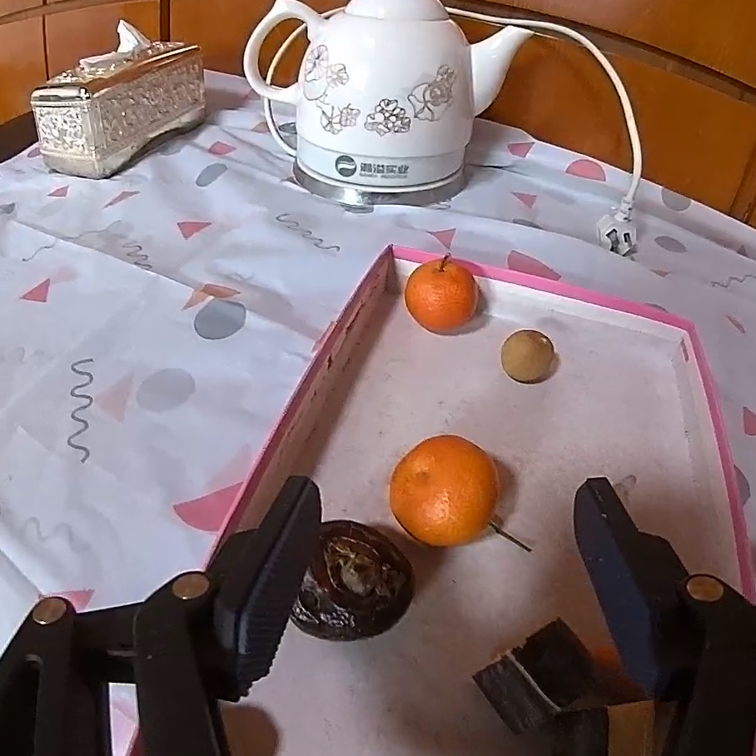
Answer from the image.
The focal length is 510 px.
Q1. To put the pale round fruit at pixel (525,352) on the opposite side of the white kettle in the camera's view, should it be moved left or right?
A1. left

Q2. After a 90-degree counterclockwise rotation of the image, is the white kettle positioned below or above the pale round fruit at pixel (525,352)?
A2. below

Q3. Pulling the silver embossed tissue box at pixel (105,108) toward the side edge of the photo it's closest to: left or right?
A3. left

